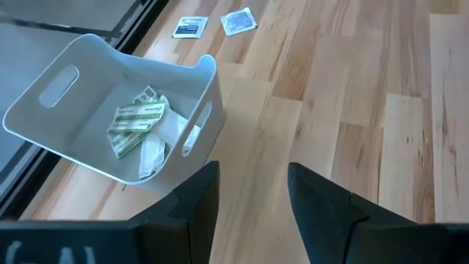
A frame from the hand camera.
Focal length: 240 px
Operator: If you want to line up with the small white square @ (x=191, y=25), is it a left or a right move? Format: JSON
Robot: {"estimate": "left"}
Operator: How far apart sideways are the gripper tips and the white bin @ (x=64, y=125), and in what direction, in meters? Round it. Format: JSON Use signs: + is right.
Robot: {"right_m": -0.22}
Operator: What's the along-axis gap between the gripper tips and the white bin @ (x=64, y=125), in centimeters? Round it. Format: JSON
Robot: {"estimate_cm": 18}
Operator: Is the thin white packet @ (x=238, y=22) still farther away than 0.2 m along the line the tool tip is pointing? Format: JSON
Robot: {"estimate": true}
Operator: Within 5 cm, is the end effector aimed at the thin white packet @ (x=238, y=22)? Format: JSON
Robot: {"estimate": false}
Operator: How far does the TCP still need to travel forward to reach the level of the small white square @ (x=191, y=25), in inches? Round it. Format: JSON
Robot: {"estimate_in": 13}
